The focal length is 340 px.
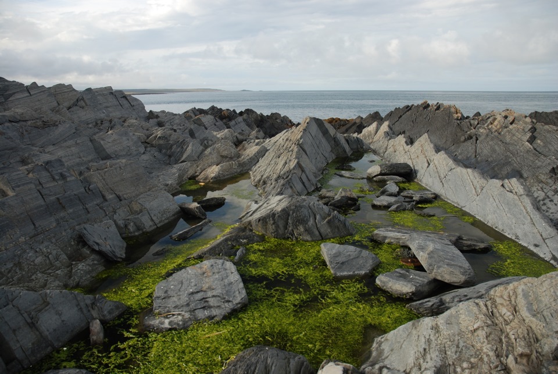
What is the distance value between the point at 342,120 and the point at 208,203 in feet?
110

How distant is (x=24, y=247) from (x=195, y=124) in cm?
2430

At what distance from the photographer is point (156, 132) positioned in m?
25.9

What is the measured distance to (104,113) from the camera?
3152 centimetres

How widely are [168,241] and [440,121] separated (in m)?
22.1

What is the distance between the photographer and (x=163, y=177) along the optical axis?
64.1 ft

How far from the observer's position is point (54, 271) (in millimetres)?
9688

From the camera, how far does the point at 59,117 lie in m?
24.2

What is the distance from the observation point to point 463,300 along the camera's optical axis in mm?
7695

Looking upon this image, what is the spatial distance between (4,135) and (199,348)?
1604cm

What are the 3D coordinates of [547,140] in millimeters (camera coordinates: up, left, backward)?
(2403, -13890, -17484)

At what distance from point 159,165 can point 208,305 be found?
53.1 feet

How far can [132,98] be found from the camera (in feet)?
123

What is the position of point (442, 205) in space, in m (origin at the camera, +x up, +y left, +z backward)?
(-0.82, -7.46, -15.48)

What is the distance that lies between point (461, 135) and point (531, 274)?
14.8 meters

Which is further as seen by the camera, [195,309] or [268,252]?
[268,252]

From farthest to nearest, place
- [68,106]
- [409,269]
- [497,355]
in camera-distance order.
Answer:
[68,106]
[409,269]
[497,355]

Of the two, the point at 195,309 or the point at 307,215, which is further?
the point at 307,215

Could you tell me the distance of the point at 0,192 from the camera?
10398 millimetres

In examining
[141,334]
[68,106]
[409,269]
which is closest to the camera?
[141,334]

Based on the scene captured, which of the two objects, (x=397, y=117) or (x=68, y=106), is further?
(x=397, y=117)

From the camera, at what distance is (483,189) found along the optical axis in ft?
45.7

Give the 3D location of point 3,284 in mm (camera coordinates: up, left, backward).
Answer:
(-2536, 7163, -8789)
